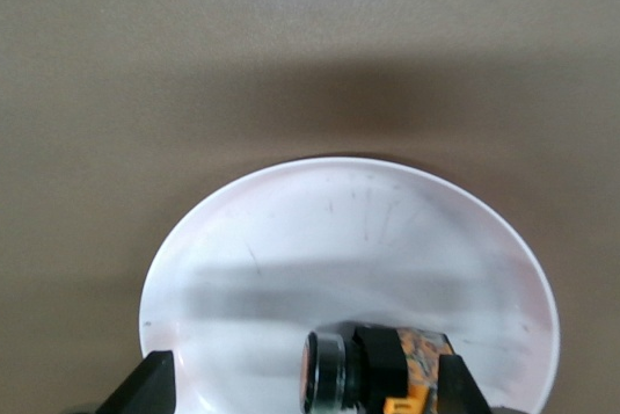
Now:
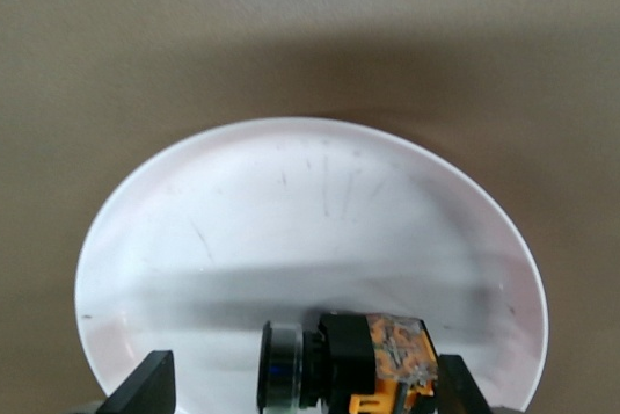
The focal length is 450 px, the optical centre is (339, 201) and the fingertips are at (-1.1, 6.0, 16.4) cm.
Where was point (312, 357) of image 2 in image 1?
[353, 365]
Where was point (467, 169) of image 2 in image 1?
[487, 200]
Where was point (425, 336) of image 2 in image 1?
[449, 348]
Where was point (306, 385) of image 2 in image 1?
[348, 389]
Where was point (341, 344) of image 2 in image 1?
[377, 354]
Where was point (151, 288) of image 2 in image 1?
[204, 299]
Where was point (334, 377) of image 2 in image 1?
[372, 382]
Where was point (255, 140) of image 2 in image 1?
[307, 174]
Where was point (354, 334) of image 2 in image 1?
[387, 345]
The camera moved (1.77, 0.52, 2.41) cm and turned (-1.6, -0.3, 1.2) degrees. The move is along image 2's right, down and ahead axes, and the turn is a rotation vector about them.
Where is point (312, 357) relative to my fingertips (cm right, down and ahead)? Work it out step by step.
Same point in image 1: (353, 365)
Lens distortion: small
Corrected for the turn = (353, 365) rotated by (1.6, 0.3, -1.2) degrees = (358, 351)
Parallax in x = 358 - 312 = 46 px
Pixels from centre = 358 - 339 = 19 px
Depth = (focal length * move right - pixels from centre * move ahead) / parallax = (450 * 1.77 - 19 * 2.41) / 46 = (796.5 - 45.79) / 46 = 750.71 / 46 = 16.3 cm
Right of the camera = (x - centre x) * depth / focal length = (312 - 339) * 16.3 / 450 = -1.0 cm
Down from the camera = (y - centre y) * depth / focal length = (357 - 201) * 16.3 / 450 = 5.7 cm
From the fingertips = (right, down, depth) - fingertips = (-1.0, 5.7, 16.3) - (-1.1, 6.0, 16.4) = (0.1, -0.3, -0.1) cm
Is that point where the fingertips would close? yes
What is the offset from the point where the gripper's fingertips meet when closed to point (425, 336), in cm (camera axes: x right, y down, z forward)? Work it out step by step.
Same point in image 1: (449, 348)
Lens distortion: small
Corrected for the turn = (449, 348) rotated by (1.6, 0.3, -1.2) degrees = (453, 332)
Parallax in x = 453 - 425 = 28 px
Pixels from centre = 453 - 339 = 114 px
Depth = (focal length * move right - pixels from centre * move ahead) / parallax = (450 * 1.77 - 114 * 2.41) / 28 = (796.5 - 274.74) / 28 = 521.76 / 28 = 18.6 cm
Right of the camera = (x - centre x) * depth / focal length = (425 - 339) * 18.6 / 450 = 3.6 cm
Down from the camera = (y - centre y) * depth / focal length = (336 - 201) * 18.6 / 450 = 5.6 cm
From the fingertips = (right, down, depth) - fingertips = (3.6, 5.6, 18.6) - (-1.1, 6.0, 16.4) = (4.7, -0.4, 2.2) cm
Is that point where the fingertips would close? no
